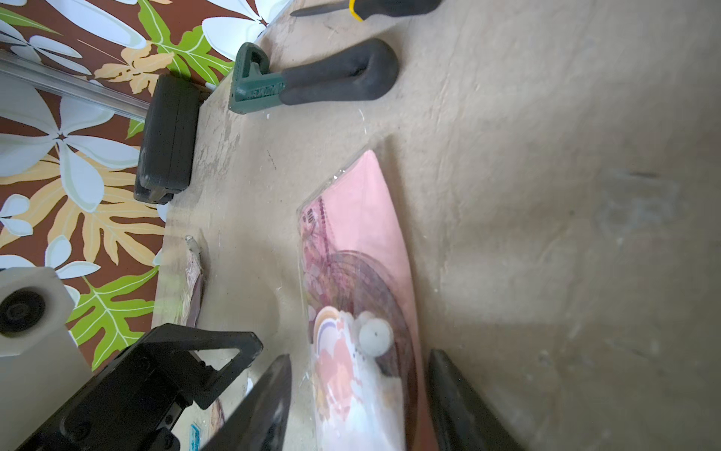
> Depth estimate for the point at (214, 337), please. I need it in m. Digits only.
0.172
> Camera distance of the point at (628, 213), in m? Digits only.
0.067
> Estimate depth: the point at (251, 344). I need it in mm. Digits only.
172
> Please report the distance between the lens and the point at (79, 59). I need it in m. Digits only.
0.457
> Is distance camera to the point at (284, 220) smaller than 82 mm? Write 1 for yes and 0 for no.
0
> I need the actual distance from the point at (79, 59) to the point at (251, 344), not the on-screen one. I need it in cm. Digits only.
62.8
